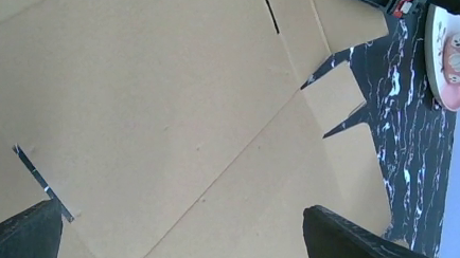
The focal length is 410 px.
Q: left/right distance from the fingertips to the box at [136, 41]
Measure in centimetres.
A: Around 3.6 cm left.
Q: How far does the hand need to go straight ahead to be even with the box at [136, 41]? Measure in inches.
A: The box at [136, 41] is 6.4 in ahead.
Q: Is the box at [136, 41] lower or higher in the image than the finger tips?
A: The box at [136, 41] is higher in the image.
